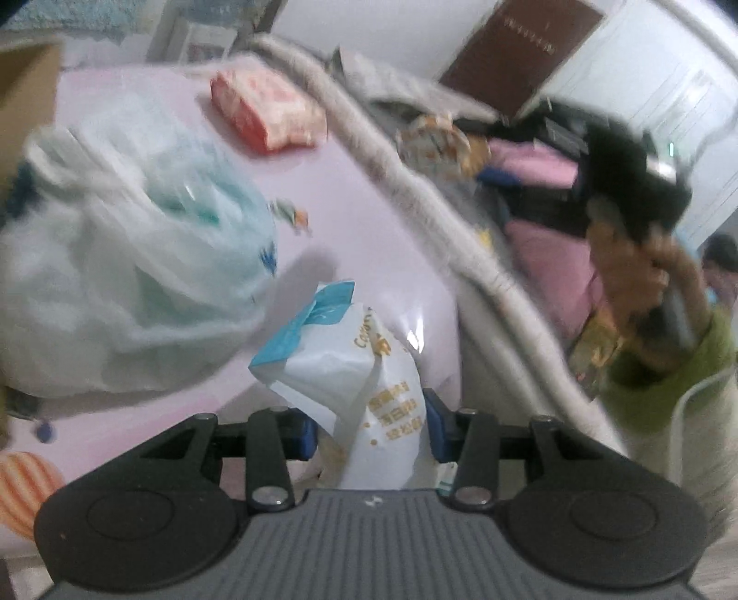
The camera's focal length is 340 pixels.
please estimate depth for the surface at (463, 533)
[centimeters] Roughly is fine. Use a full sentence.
From the lens, the surface at (463, 533) is about 5 cm away.
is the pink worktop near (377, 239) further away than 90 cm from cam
No
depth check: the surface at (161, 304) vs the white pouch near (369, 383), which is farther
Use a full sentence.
Of the surface at (161, 304) and the white pouch near (369, 383), the one with the larger depth is the surface at (161, 304).
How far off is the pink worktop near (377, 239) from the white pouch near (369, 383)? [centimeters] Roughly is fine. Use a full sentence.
In the real scene, the white pouch near (369, 383) and the pink worktop near (377, 239) are separated by 29 cm, point to point.
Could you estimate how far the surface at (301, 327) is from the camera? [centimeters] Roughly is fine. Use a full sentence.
As far as I can tell, the surface at (301, 327) is 13 cm from the camera.
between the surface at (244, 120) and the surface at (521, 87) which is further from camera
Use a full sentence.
In this photo, of the surface at (244, 120) and the surface at (521, 87), the more distant one is the surface at (521, 87).
